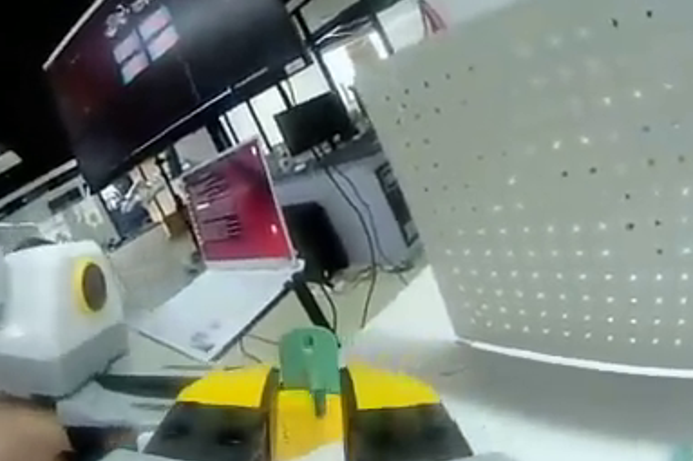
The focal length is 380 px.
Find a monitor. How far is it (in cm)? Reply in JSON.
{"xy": [310, 123], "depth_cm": 299.8}
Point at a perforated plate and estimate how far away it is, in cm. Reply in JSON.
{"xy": [625, 154], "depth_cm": 20.7}
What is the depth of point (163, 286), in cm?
407.4
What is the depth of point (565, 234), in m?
0.276
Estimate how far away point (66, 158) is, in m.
5.177
